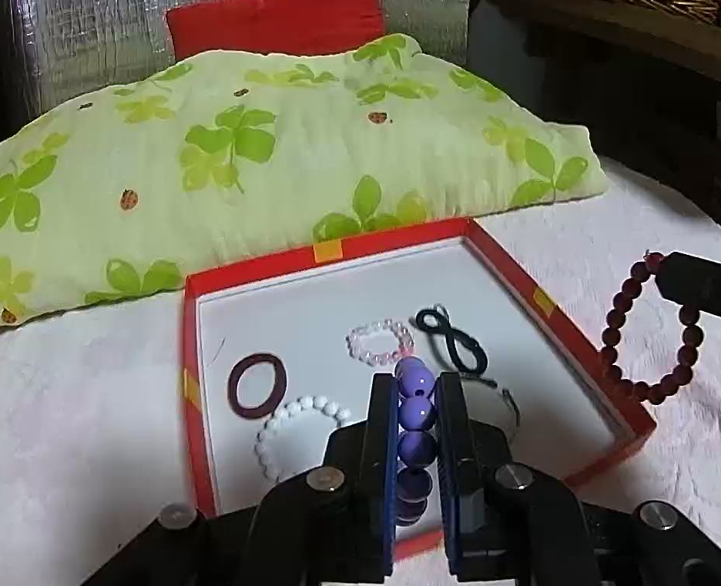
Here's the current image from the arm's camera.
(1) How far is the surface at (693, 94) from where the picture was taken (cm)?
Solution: Approx. 71.8 cm
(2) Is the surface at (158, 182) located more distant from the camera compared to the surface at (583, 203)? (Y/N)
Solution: N
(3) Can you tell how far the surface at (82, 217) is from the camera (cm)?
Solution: Approx. 37.7 cm
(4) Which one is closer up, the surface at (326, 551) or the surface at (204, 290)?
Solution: The surface at (326, 551)
